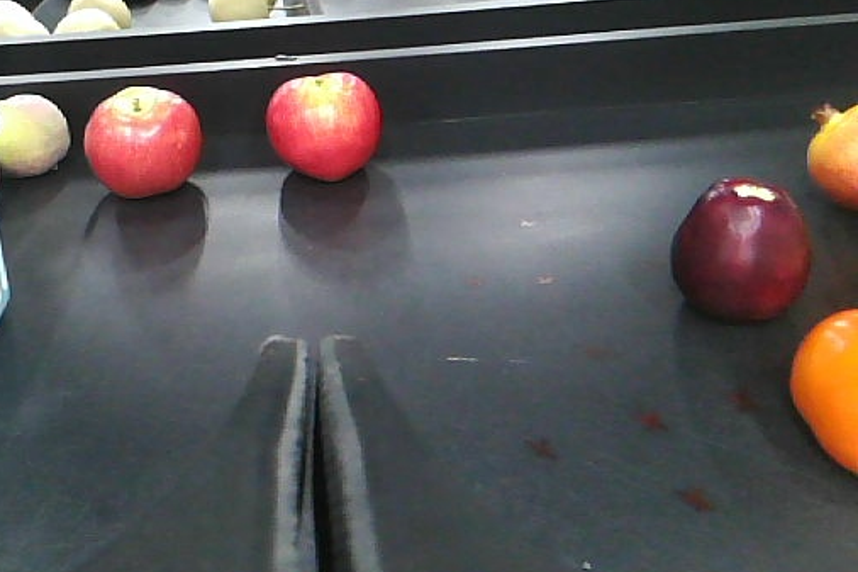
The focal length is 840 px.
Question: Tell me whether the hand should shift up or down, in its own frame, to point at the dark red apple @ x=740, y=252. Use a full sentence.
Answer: For pointing at the dark red apple @ x=740, y=252, the required vertical shift in the end effector's frame is down.

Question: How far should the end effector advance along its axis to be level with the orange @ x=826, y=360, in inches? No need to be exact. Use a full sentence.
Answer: Moving straight along its axis, the tool tip reaches the level of the orange @ x=826, y=360 after 10 inches.

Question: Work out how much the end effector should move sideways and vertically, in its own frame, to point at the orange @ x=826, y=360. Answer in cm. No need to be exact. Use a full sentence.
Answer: The in-plane displacement from the gripper axis to the orange @ x=826, y=360 amounts to 26 centimeters to the right and 16 centimeters down.

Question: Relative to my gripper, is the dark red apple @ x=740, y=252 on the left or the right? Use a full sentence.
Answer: In the photo, the dark red apple @ x=740, y=252 is found to the right of the gripper.

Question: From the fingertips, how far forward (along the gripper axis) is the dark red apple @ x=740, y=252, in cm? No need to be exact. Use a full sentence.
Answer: The fingertips would come level with the dark red apple @ x=740, y=252 after a forward move of 34 centimeters.

